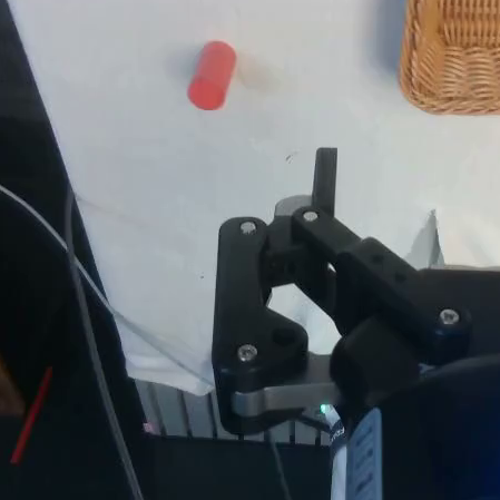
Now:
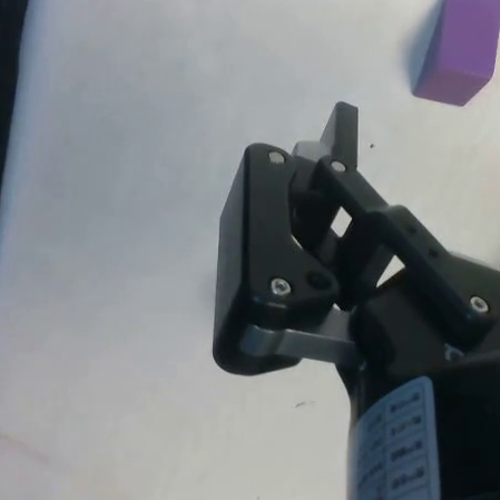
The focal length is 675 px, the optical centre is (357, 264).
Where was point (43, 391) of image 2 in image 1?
[115, 186]
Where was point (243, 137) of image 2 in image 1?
out of view
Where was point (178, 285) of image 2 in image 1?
[152, 75]
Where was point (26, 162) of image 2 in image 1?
[18, 8]
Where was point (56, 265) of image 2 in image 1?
[72, 82]
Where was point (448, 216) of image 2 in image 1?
out of view
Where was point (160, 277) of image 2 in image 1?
[138, 72]
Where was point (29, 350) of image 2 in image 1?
[90, 154]
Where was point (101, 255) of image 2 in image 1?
[94, 65]
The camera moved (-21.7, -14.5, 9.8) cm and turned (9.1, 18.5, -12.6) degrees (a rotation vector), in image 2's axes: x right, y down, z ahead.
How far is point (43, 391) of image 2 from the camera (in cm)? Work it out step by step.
In image 1: (115, 186)
Lens distortion: small
Without the rotation = (115, 186) rotated by (-9.1, -18.5, 12.6) degrees = (-150, 202)
Disparity in x = -150 - 43 = -193 px
Pixels from centre = -150 - 357 = -507 px
Depth = (focal length × move right - pixels from centre × move ahead) / disparity = (675 × (-21.7) - (-507) × 9.8) / (-193) = (-14647.5 - (-4968.6)) / (-193) = -9678.9 / (-193) = 50.1 cm
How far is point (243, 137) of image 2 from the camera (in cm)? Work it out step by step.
In image 1: out of view, so can't triangulate
Depth ≈ 37.7 cm
